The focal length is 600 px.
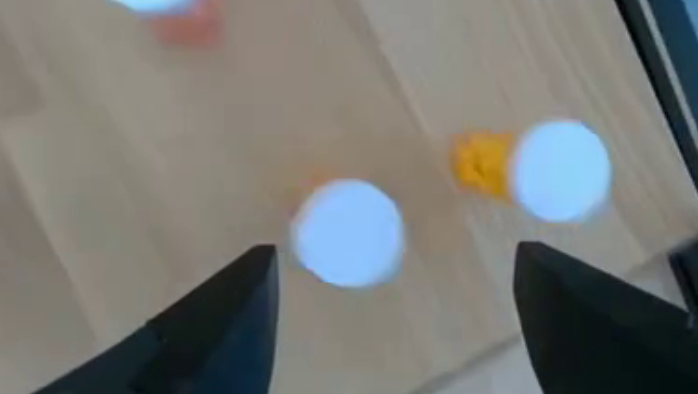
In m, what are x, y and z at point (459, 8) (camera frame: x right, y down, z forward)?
(0.038, -0.064, 0.201)

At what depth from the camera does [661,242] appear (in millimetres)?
222

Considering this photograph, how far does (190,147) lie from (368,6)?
7.5 cm

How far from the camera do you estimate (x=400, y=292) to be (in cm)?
20.8

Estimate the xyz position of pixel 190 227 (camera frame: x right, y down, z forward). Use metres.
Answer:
(-0.052, 0.010, 0.196)

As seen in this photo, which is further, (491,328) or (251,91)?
(491,328)

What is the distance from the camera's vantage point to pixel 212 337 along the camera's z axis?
0.069 metres

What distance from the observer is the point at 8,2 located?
8.65 inches

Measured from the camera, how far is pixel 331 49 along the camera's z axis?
0.647 ft

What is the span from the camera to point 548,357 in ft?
0.307

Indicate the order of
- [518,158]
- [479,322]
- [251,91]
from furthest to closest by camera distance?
[479,322], [251,91], [518,158]

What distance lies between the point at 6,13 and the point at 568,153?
206 mm

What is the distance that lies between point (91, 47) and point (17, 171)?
0.228 ft

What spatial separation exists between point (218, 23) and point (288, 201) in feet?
0.204

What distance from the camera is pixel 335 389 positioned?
0.685ft

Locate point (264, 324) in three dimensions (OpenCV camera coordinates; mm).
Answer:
(-13, 19, 92)

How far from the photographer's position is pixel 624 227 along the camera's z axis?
0.220 meters

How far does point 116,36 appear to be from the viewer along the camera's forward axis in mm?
186

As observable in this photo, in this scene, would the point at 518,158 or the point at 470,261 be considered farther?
the point at 470,261

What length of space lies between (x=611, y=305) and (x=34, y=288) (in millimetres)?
216

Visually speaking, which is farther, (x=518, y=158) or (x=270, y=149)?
(x=270, y=149)

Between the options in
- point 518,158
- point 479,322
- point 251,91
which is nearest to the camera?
point 518,158

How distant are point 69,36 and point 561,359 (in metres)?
0.171
